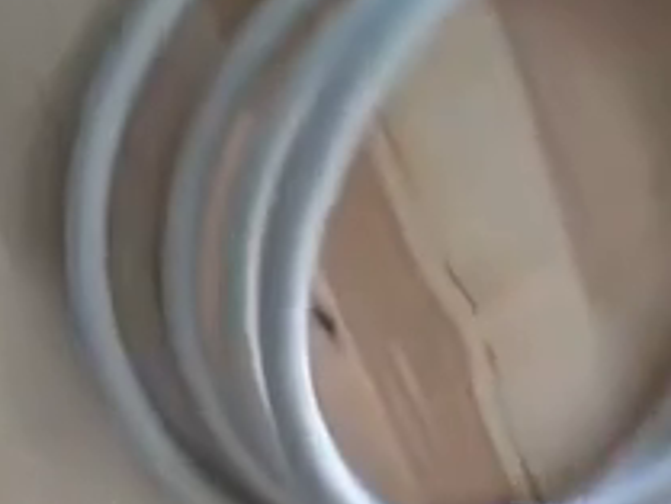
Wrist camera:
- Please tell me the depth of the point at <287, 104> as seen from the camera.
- It's about 15.4 cm away.
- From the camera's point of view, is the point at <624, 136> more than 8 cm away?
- Yes
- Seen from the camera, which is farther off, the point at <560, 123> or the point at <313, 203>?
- I think the point at <560, 123>.
